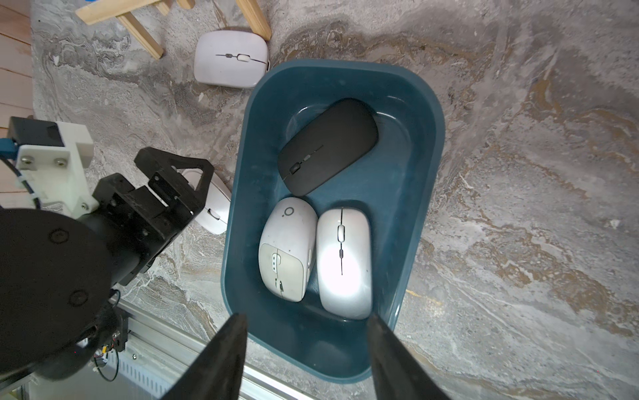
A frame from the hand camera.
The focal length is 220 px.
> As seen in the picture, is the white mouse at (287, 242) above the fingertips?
Yes
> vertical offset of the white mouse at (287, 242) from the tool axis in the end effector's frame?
55 millimeters down
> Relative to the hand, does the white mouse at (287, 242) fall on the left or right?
Left
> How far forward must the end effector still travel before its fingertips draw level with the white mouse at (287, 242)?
126 millimeters
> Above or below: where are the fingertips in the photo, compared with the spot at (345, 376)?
Above
